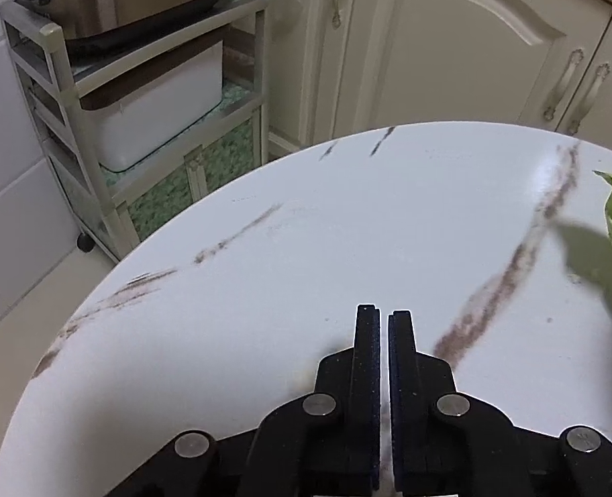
Quick check: how far is point (495,193) from point (16,169) (centimetres)? Roughly is fine. Answer in JSON. Answer: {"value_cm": 91}
Out of point (105,60) and point (139,369), which is closer in? Answer in JSON. Answer: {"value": "point (139,369)"}
Let me know the depth of point (16,169). In centimetres, please. Roughly is fine. Answer in JSON. Answer: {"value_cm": 75}
Compute the depth of point (495,193) in camera coordinates. In centimetres, please. Roughly is fine. Answer in JSON. Answer: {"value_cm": 22}
nearer the camera? point (537,316) or point (147,495)
Answer in JSON. Answer: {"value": "point (147,495)"}
How far does the camera sit from point (318,345) (centimetres)? Roughly is fine. Answer in JSON. Answer: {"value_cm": 16}
